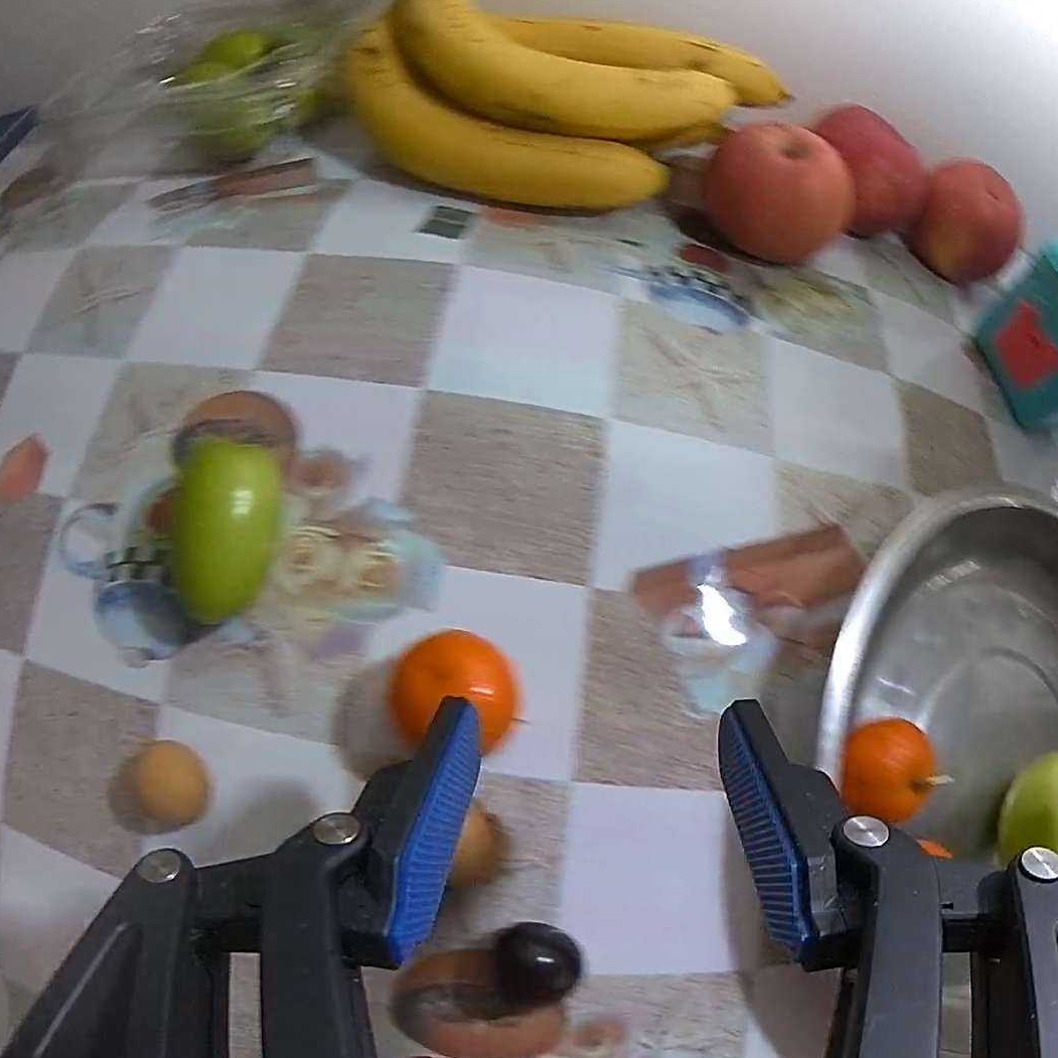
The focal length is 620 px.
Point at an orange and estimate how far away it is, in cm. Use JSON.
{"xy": [445, 664], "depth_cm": 15.3}
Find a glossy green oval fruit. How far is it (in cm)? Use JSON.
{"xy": [228, 491], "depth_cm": 15.2}
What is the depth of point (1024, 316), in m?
0.252
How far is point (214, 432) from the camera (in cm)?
18.9
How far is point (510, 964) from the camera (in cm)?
13.8
